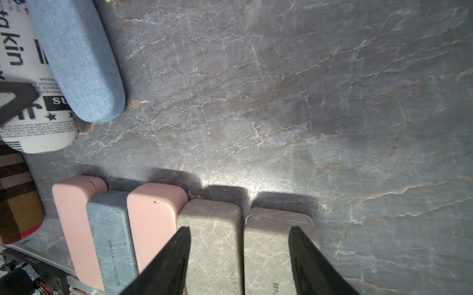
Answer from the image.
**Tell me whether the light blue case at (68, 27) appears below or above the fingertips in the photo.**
above

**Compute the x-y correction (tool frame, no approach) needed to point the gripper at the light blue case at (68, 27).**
16.1 cm to the left, 11.0 cm up

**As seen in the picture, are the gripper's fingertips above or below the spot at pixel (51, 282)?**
above

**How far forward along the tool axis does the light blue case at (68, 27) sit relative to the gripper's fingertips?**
12.1 cm

